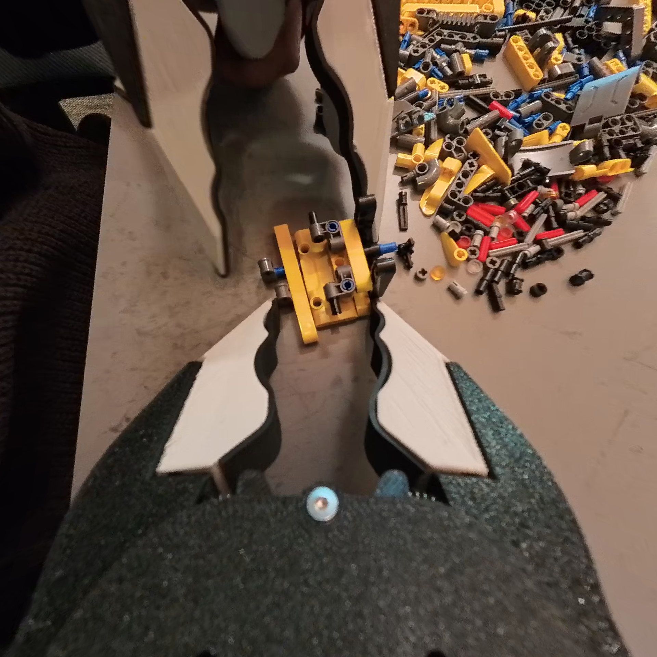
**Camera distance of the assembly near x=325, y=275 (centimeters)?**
Around 15.1 centimeters.

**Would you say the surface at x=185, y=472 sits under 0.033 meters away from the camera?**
No.

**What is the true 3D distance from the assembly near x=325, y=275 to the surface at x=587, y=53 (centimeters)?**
Around 25.6 centimeters.

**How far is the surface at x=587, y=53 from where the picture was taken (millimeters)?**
Around 197 millimeters.

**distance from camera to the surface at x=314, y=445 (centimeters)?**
Around 14.0 centimeters.

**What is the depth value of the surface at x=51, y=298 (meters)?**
Around 0.145 meters.

